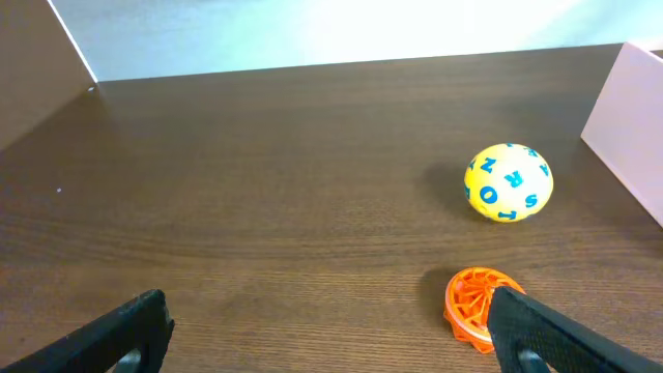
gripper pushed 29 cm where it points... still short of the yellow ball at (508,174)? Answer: No.
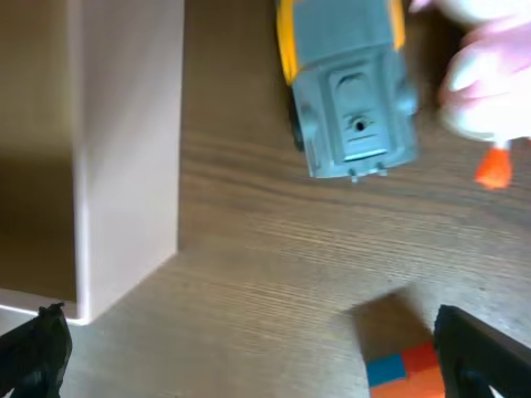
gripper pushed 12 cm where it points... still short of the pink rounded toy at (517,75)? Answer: No.
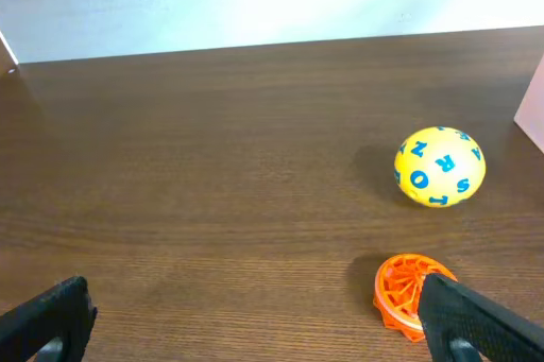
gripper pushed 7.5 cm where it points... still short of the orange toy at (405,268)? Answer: Yes.
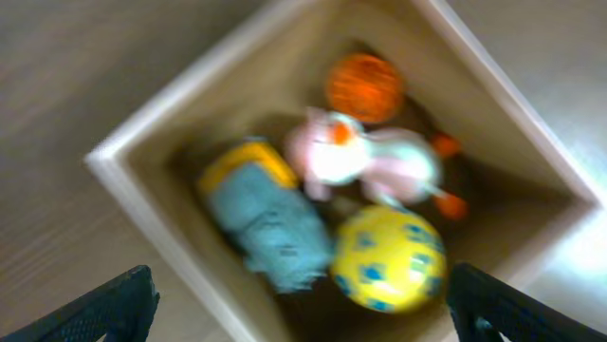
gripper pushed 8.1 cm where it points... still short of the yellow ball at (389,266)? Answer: No.
